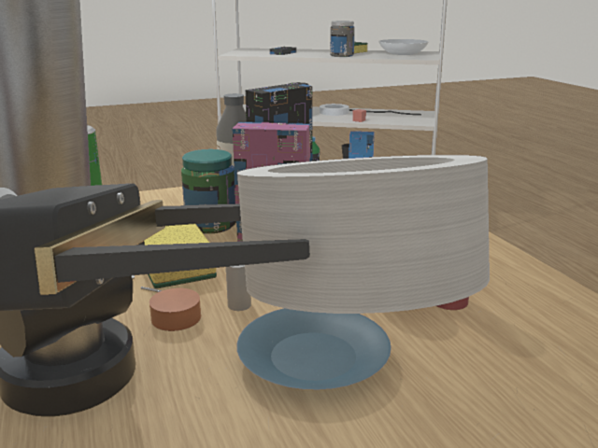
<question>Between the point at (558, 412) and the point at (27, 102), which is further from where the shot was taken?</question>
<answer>the point at (558, 412)</answer>
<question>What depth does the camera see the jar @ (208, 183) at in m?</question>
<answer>0.835m</answer>
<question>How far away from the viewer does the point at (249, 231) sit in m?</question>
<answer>0.240m</answer>
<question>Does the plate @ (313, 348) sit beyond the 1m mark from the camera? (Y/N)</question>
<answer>N</answer>
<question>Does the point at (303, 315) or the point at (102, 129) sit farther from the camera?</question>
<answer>the point at (102, 129)</answer>
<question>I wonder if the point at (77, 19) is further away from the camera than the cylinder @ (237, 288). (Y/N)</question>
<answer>N</answer>
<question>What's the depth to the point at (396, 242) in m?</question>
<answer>0.212m</answer>
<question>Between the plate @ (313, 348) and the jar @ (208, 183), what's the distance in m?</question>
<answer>0.327m</answer>
